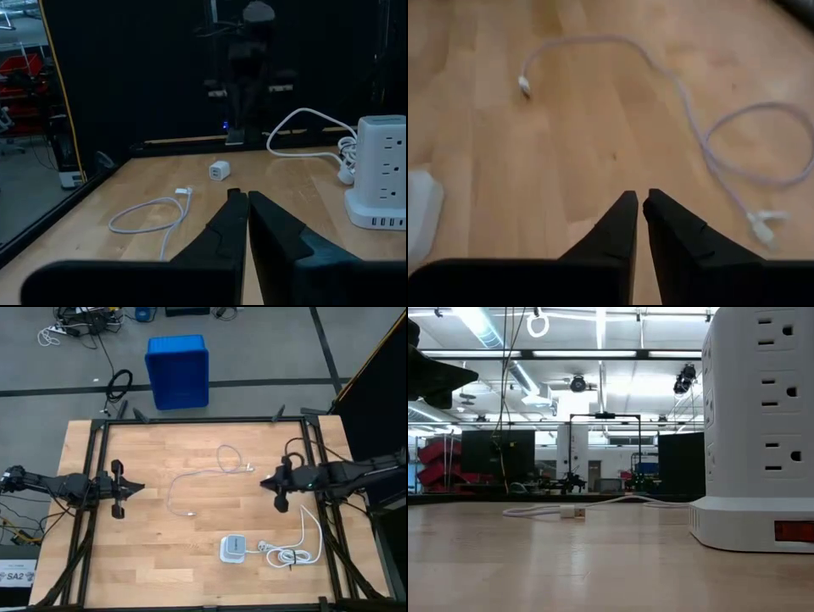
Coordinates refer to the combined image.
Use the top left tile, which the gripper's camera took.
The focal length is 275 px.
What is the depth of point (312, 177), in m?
0.579
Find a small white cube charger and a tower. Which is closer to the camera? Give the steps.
Small white cube charger: at (219, 172), depth ≈ 60.6 cm
Tower: at (384, 172), depth ≈ 37.4 cm
Depths: 37.4 < 60.6
Closer: tower
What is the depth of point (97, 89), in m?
1.373
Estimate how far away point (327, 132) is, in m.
0.825
